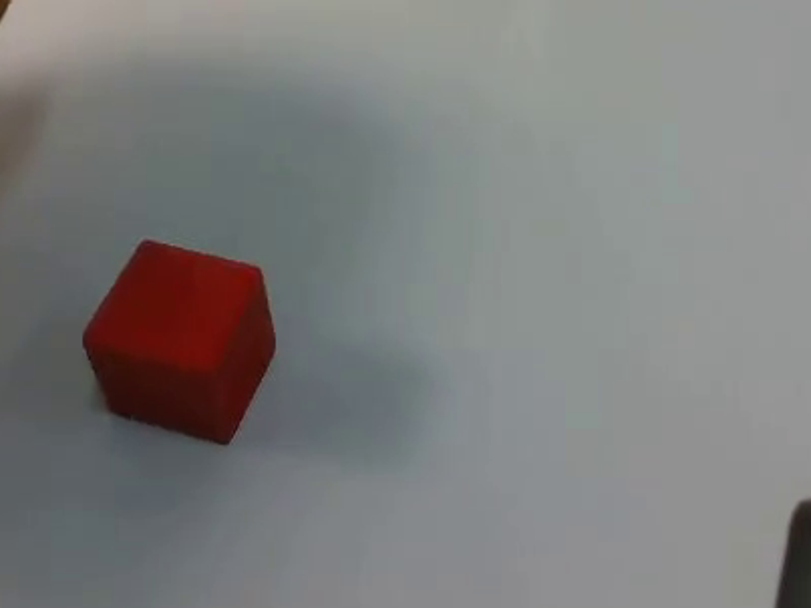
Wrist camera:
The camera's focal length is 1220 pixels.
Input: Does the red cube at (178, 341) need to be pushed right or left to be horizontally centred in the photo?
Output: Right
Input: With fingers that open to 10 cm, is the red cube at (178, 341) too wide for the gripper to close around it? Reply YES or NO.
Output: NO
